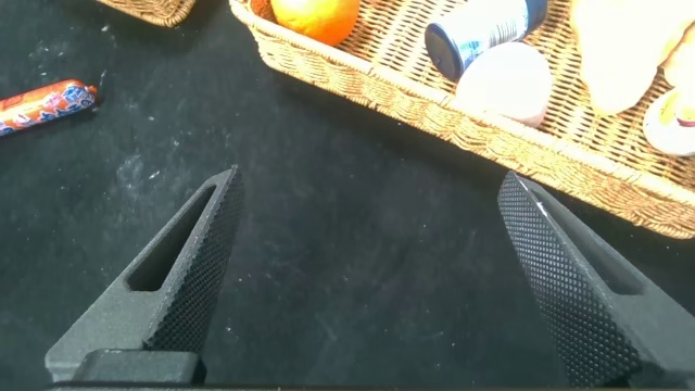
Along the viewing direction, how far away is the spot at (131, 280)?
8.1 cm.
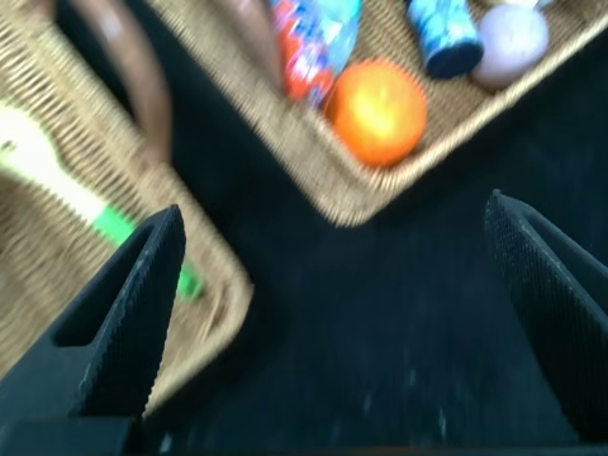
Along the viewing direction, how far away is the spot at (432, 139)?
33.9 cm.
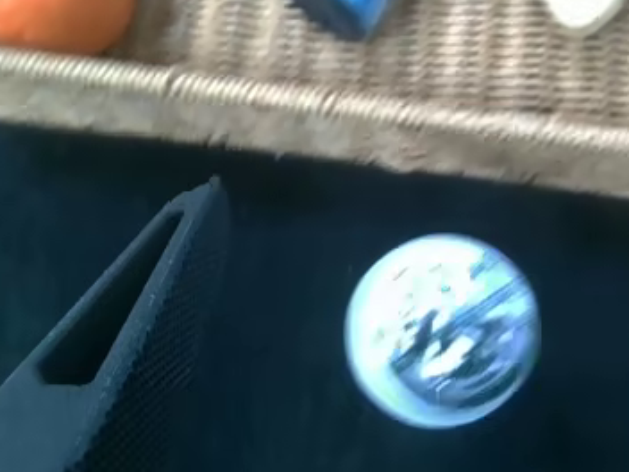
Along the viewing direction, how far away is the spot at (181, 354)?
9.8 cm.
